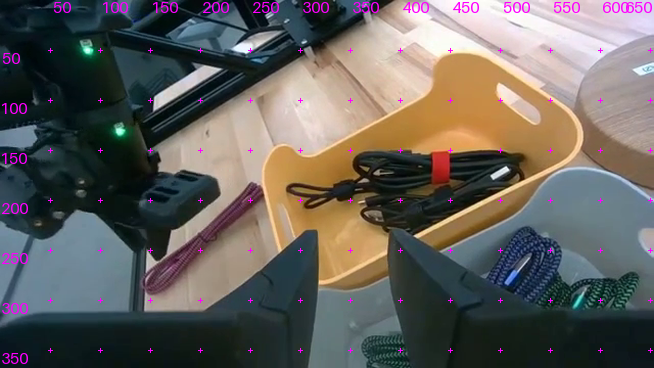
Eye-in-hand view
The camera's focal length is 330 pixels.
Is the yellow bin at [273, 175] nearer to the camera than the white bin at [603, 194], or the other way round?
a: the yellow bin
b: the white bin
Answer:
b: the white bin
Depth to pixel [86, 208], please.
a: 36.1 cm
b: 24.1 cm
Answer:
b: 24.1 cm
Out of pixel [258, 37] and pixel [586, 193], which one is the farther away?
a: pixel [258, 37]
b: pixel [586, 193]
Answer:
a: pixel [258, 37]
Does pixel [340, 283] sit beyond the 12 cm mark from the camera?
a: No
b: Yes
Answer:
b: Yes
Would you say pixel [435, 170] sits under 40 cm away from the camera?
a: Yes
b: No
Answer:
a: Yes
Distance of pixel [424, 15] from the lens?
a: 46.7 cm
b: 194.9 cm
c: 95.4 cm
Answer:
a: 46.7 cm
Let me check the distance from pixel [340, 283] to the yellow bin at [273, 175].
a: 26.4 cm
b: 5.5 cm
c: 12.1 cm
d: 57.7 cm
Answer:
c: 12.1 cm
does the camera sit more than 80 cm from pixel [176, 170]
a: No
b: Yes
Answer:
a: No
